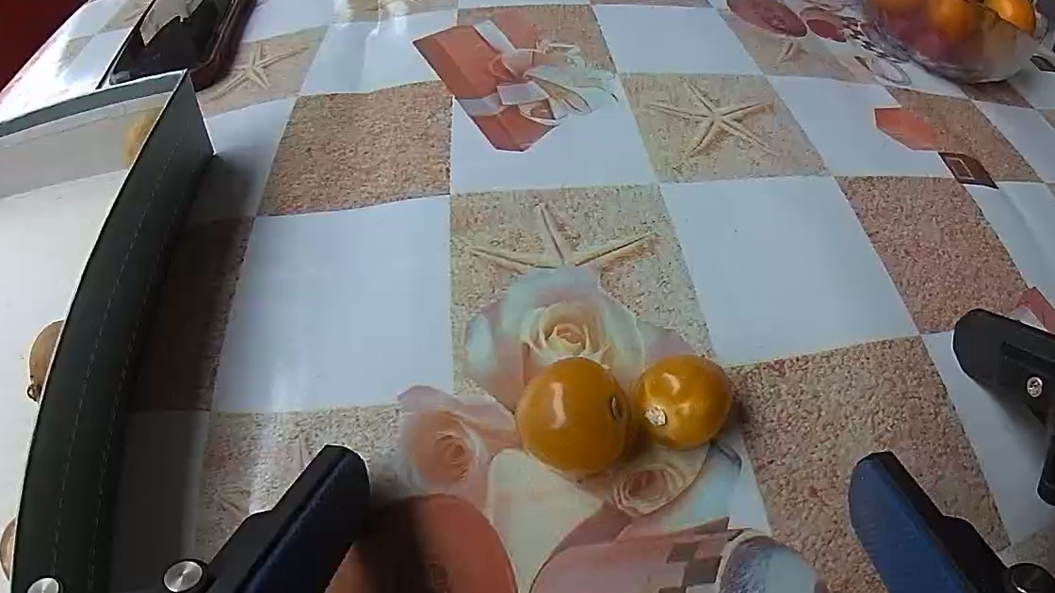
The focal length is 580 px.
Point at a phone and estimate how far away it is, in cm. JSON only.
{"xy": [191, 24], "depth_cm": 22.4}
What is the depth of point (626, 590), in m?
0.10
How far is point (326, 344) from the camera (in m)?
0.13
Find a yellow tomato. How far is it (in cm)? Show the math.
Pixel: (574, 407)
Opposite edges: (557, 361), (588, 473)
Size in pixels = sqrt((588 - 557)^2 + (473 - 361)^2) = 116 px
Actual size ≈ 2.3 cm
Depth = focal length * actual size / size in pixels = 580 * 2.3 / 116 = 11.5 cm
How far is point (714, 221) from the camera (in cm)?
17.1
